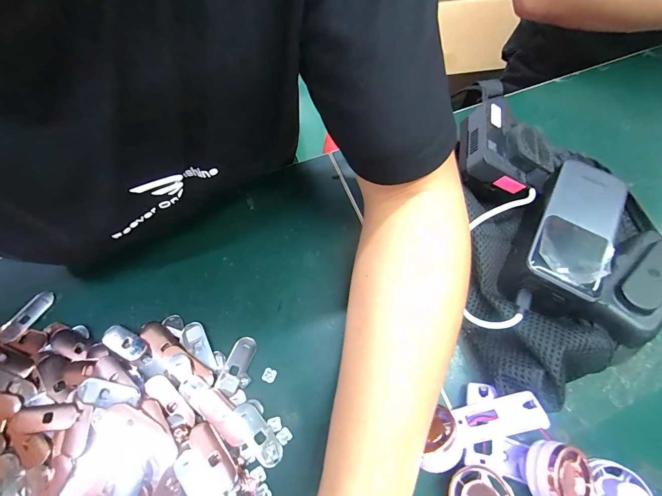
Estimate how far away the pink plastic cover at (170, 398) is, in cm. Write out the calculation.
Endpoints: (148, 379), (194, 425)
Actual size: about 5.1 cm
Size in pixels = sqrt((194 - 148)^2 + (425 - 379)^2) = 65 px
Focal length: about 320 px
Distance = focal length * actual size / size in pixels = 320 * 5.1 / 65 = 25.1 cm
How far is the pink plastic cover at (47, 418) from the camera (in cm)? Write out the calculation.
Endpoints: (7, 423), (79, 414)
Actual size: about 5.6 cm
Size in pixels = sqrt((79 - 7)^2 + (423 - 414)^2) = 73 px
Distance = focal length * actual size / size in pixels = 320 * 5.6 / 73 = 24.5 cm
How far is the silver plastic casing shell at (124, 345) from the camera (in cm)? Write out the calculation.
Endpoints: (106, 330), (144, 355)
Actual size: about 3.9 cm
Size in pixels = sqrt((144 - 106)^2 + (355 - 330)^2) = 45 px
Distance = focal length * actual size / size in pixels = 320 * 3.9 / 45 = 27.7 cm
